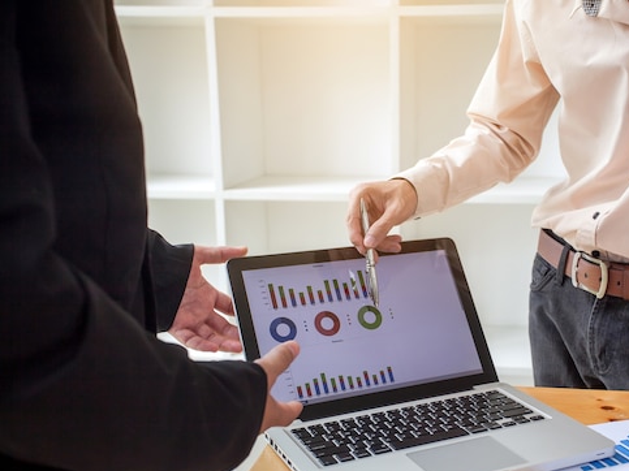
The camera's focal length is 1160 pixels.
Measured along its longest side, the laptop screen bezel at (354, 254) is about thirty centimetres.
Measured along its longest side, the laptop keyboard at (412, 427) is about twenty-five centimetres.
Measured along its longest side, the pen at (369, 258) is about twelve centimetres.
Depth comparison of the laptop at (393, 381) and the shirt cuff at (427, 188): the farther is the shirt cuff.
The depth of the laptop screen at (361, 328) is one hundred thirty centimetres.
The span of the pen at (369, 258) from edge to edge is one centimetre.
